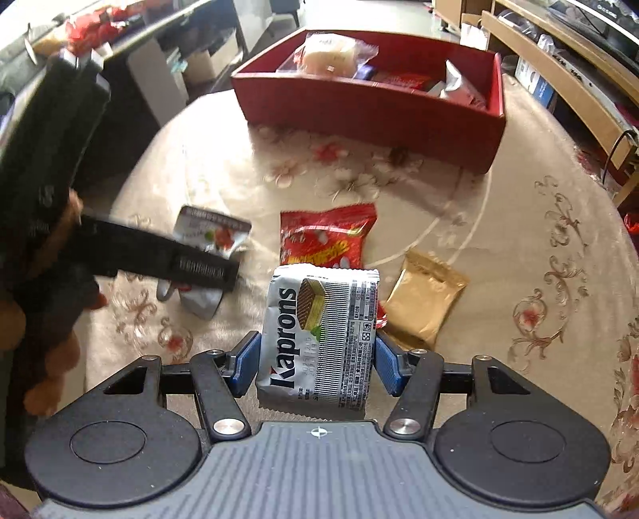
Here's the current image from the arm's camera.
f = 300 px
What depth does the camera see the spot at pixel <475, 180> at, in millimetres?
243mm
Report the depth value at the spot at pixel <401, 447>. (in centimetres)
5.0cm
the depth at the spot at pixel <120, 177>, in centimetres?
60.6cm
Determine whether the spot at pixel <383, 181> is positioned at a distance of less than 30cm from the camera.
Yes
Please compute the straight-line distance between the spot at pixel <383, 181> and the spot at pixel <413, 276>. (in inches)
3.8in
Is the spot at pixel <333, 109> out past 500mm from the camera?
No
